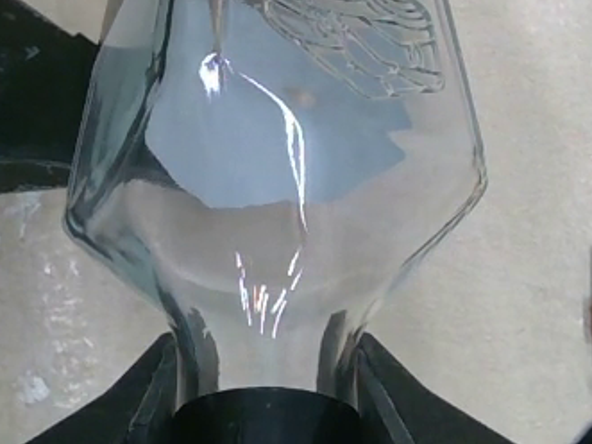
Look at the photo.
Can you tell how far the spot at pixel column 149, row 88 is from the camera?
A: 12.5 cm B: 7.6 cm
A
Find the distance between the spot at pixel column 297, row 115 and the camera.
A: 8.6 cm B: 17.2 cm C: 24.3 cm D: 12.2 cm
D
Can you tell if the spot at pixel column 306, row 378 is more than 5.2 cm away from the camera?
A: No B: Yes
B
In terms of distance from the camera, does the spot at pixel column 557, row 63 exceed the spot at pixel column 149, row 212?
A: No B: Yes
B
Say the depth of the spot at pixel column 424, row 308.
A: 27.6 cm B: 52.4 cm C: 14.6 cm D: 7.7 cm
A
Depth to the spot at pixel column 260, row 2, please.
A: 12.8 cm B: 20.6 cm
A
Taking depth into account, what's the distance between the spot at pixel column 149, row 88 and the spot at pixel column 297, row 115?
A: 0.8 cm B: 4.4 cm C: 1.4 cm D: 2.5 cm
D
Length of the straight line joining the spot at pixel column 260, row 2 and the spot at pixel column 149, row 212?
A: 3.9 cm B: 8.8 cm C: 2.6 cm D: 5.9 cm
A
